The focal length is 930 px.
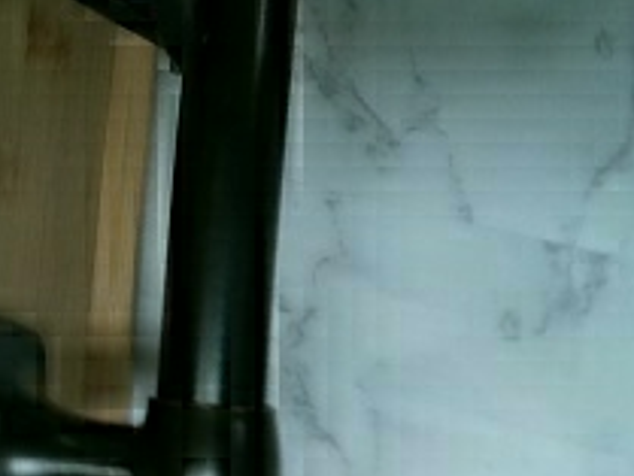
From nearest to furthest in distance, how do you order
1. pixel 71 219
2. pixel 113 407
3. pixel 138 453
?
1. pixel 138 453
2. pixel 71 219
3. pixel 113 407

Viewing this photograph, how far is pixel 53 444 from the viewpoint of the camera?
171 mm

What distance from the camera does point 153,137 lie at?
26.8 centimetres

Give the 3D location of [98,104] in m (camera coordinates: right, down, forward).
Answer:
(-0.056, -0.034, 0.238)

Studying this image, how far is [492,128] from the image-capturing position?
26.1 cm

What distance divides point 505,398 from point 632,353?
0.03m

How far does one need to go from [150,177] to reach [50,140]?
5.8cm

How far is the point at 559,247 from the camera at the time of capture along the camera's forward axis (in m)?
0.26

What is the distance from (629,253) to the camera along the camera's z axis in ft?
0.83

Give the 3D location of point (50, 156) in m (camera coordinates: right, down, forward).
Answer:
(-0.061, -0.019, 0.211)

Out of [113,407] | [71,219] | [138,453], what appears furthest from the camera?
[113,407]

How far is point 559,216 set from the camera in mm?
256

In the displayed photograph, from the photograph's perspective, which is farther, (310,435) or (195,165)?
(310,435)

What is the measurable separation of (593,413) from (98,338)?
13.0cm

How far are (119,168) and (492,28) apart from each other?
0.11 m

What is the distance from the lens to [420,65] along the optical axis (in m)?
0.27

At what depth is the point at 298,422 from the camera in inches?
10.22

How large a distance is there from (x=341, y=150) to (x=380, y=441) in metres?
0.08

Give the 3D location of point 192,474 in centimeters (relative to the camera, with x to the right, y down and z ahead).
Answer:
(-2.2, 4.3, 16.8)

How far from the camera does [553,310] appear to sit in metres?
0.25

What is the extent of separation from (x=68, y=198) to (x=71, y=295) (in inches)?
0.95

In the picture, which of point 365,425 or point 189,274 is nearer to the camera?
point 189,274

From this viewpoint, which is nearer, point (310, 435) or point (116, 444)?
point (116, 444)
